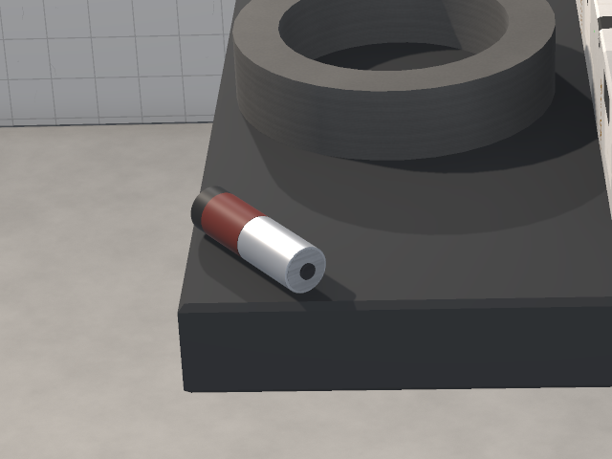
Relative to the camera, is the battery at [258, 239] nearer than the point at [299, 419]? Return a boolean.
true

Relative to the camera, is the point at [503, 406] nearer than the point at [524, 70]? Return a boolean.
false

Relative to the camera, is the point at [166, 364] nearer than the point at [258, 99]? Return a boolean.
false

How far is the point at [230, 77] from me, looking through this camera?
83.6 cm

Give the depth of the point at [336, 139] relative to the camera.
77.7 cm

